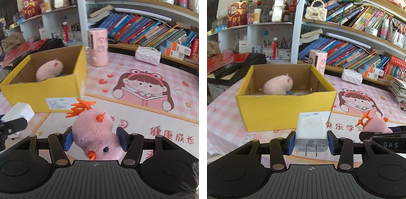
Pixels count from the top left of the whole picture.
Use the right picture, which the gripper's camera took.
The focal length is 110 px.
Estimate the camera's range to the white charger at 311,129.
13.0 cm

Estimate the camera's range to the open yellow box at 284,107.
25.6 cm

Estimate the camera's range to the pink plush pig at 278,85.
36.3 cm

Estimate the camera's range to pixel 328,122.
34.5 cm

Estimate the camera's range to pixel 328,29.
67.1 cm

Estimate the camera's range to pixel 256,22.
64.5 cm

